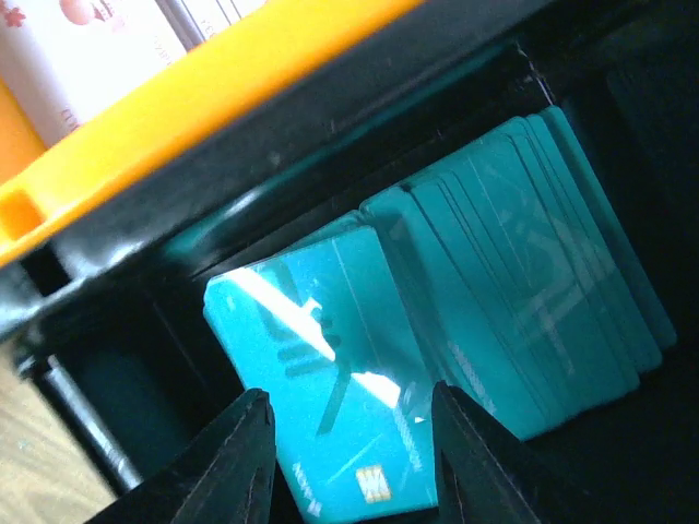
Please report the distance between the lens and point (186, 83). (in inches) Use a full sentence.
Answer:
The camera is separated from point (186, 83) by 2.4 inches.
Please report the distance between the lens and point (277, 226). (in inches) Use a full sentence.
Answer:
The camera is separated from point (277, 226) by 5.3 inches.
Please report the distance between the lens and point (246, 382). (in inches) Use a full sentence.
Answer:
The camera is separated from point (246, 382) by 5.1 inches.
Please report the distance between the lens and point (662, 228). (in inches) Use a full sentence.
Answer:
The camera is separated from point (662, 228) by 4.9 inches.
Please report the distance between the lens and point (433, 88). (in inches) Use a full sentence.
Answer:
The camera is separated from point (433, 88) by 2.5 inches.
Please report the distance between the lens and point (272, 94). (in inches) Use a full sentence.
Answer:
The camera is separated from point (272, 94) by 2.4 inches.
